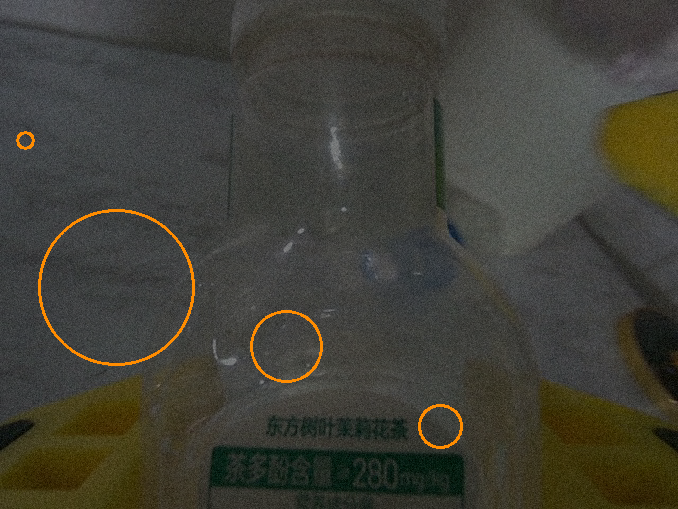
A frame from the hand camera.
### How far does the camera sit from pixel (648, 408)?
443 mm

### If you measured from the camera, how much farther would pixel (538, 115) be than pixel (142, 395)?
297 mm

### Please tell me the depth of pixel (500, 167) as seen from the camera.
412 mm

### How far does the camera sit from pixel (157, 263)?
306 mm

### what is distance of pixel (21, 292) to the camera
256 mm

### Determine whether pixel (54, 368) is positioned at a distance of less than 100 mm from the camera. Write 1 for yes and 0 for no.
0

